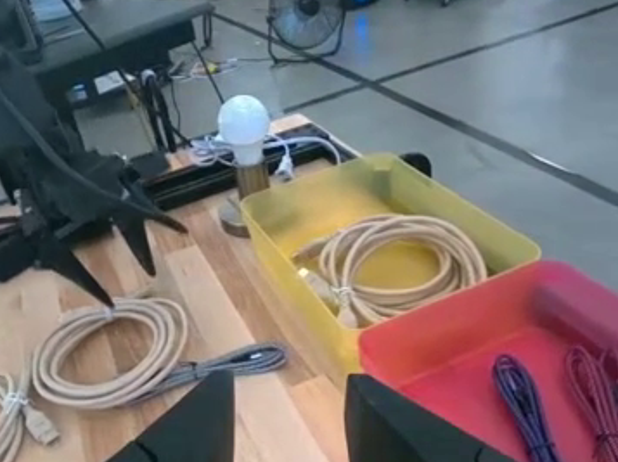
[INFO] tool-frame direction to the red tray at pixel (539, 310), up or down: down
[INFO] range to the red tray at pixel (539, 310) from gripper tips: 42.9 centimeters
